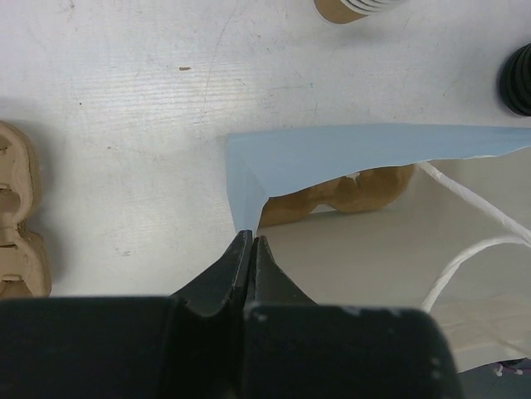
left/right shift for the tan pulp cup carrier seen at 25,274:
left: 24.7cm
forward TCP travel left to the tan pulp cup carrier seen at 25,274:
7.1cm
